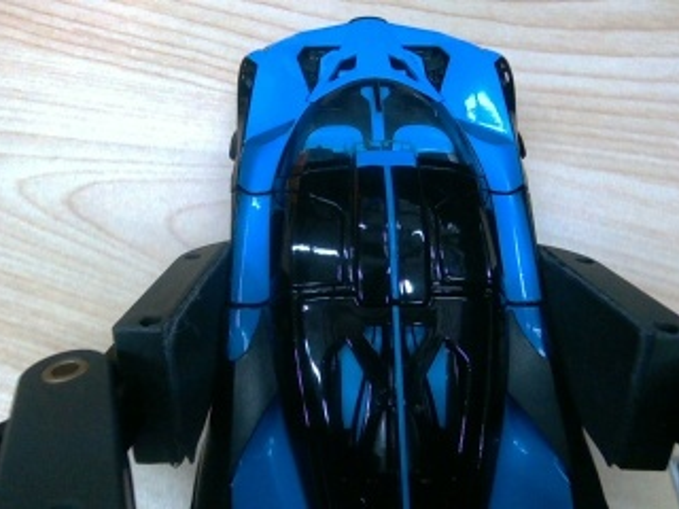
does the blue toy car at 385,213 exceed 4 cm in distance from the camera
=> Yes
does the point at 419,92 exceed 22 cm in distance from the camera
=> No
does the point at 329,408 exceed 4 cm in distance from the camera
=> Yes
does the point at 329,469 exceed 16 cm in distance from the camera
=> No
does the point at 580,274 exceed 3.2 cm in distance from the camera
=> Yes
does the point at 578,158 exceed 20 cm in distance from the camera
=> No
